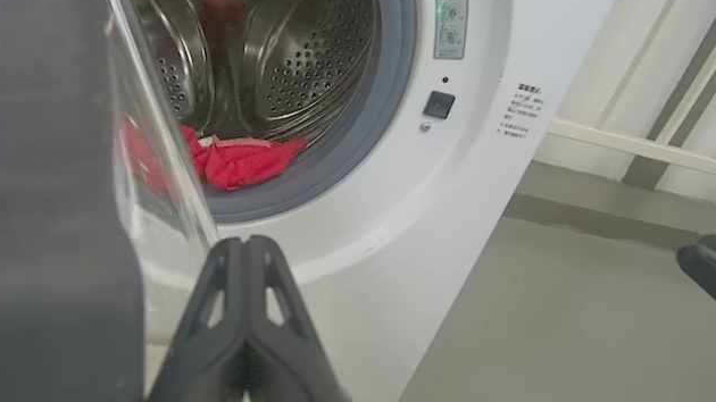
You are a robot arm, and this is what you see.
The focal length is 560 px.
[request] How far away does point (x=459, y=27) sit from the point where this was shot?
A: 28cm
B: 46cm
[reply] B
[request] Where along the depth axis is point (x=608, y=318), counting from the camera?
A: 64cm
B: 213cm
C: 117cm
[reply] C
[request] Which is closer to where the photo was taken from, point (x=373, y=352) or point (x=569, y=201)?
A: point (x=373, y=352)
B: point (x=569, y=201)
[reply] A
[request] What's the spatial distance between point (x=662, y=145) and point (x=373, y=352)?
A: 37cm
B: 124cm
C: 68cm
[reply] B
